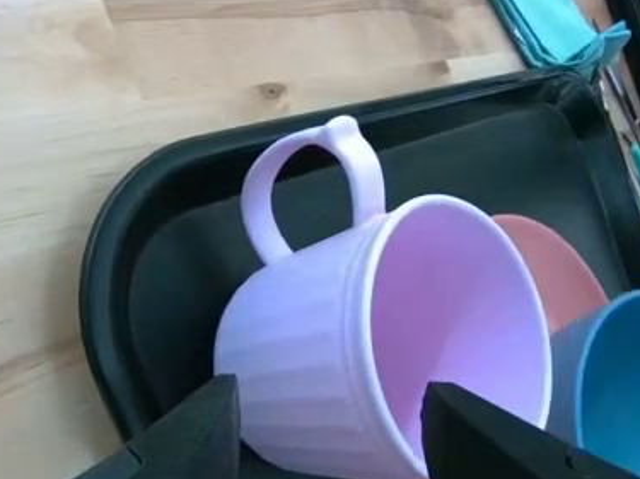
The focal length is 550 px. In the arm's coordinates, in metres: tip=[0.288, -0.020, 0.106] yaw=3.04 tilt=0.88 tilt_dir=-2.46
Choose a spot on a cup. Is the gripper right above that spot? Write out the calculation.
Cup: at (328, 357)
Spot straight below the gripper: (136, 411)
Offset right in the image ≈ 0.022 m
Offset up in the image ≈ 0.013 m
Image right, in the arm's axes = (cos(yaw), sin(yaw)) = (cos(3.04), sin(3.04)) = (-0.995, 0.101)
Image up, in the arm's axes = (-sin(yaw), cos(yaw)) = (-0.101, -0.995)
Move = offset right * image right + offset up * image up = 0.022 * (-0.995, 0.101) + 0.013 * (-0.101, -0.995) = (-0.023, -0.011) m
Goal = tip + move = (0.288, -0.020) + (-0.023, -0.011) = (0.265, -0.031) m
Distance to move = sqrt((-0.023)^2 + (-0.011)^2) = 0.025 m
Lined up (within 0.02 m)? 0.025 >= 0.02, so no
